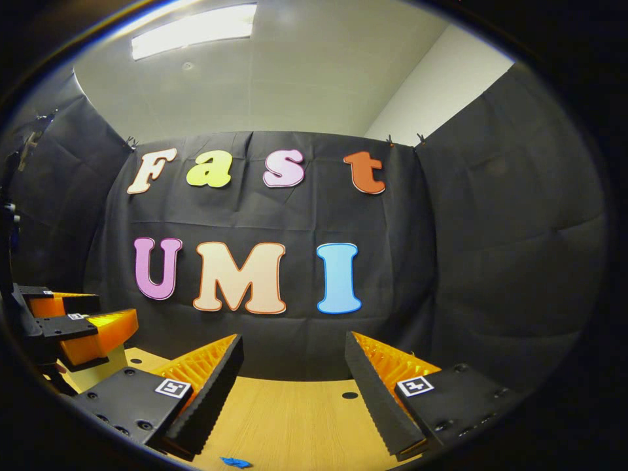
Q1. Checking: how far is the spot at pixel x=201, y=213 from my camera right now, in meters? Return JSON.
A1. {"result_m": 0.838}

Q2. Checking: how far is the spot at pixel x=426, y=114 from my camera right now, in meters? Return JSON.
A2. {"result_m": 1.231}

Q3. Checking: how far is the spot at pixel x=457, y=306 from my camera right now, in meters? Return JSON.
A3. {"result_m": 0.651}

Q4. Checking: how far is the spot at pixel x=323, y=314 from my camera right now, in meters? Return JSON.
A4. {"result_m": 0.741}

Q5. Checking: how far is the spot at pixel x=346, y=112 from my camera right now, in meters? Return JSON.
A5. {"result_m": 2.135}

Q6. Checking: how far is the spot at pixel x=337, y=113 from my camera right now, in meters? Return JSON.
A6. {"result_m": 2.165}

